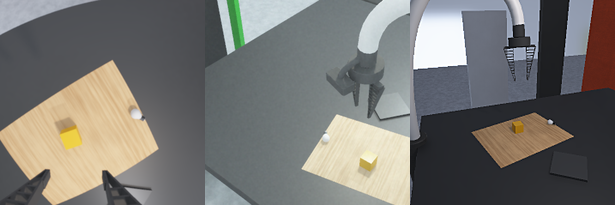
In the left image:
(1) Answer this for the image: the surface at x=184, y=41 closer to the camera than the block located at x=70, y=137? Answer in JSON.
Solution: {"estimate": false}
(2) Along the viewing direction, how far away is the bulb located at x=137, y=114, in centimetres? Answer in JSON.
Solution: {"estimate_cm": 31.7}
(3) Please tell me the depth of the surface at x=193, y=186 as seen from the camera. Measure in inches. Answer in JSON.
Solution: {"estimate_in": 15.8}
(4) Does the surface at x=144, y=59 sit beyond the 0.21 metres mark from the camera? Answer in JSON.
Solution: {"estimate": true}
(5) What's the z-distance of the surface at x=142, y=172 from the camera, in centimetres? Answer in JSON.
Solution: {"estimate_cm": 35.8}
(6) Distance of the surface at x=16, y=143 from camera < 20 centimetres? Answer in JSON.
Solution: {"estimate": false}
